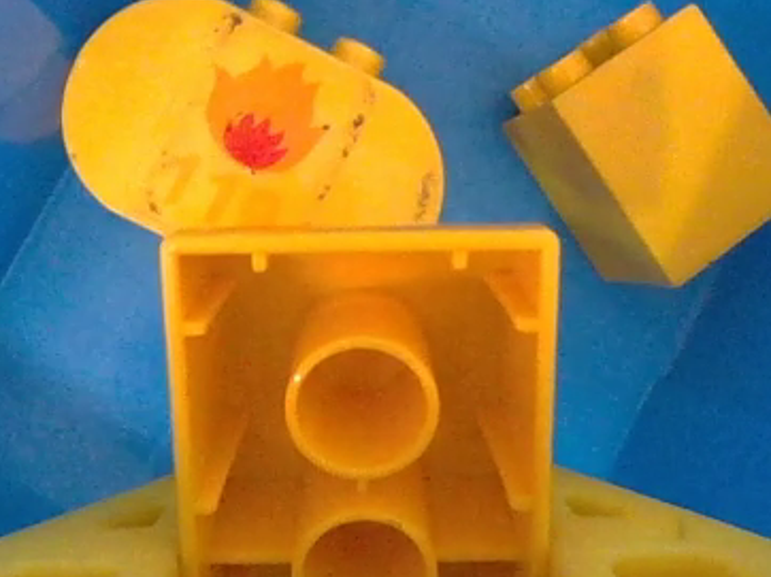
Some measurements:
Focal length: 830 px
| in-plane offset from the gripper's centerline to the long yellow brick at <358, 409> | left 1 millimetre, then up 21 millimetres |
